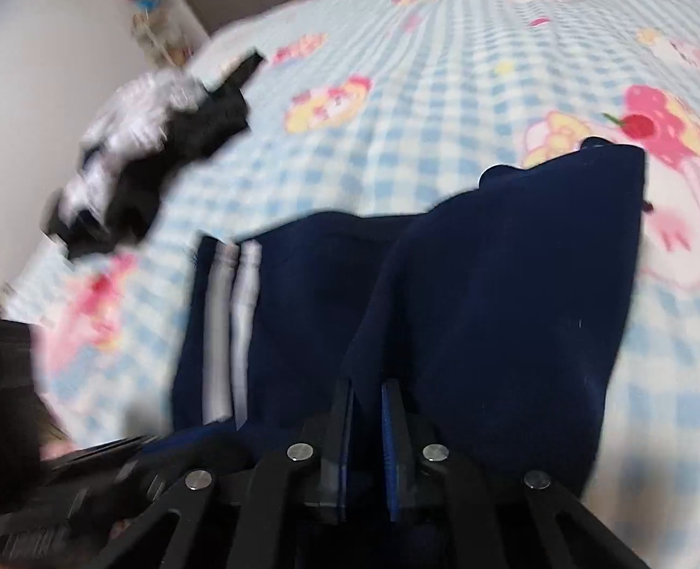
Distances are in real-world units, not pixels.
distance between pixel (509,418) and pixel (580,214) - 0.092m
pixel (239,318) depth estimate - 0.191m
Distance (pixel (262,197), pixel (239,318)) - 0.114m
